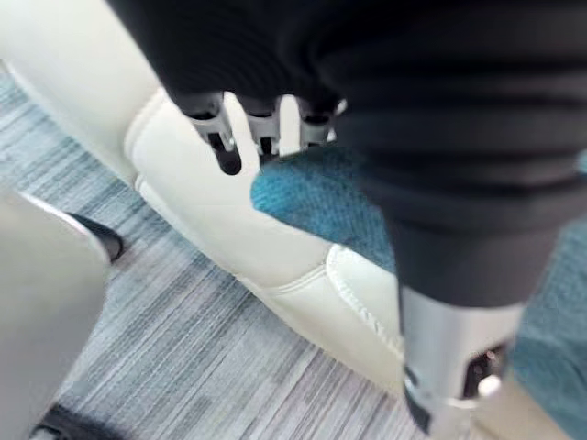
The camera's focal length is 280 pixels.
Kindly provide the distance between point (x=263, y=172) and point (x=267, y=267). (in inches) About 9.7 inches.
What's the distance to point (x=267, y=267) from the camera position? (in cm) The camera is 34.6 centimeters from point (x=267, y=267).
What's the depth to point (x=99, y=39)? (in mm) About 238 millimeters.
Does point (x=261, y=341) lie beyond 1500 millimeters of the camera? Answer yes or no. No
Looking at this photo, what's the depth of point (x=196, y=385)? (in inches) Depth: 24.2 inches.
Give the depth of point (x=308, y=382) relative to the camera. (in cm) Roughly 72.3 centimeters from the viewpoint.
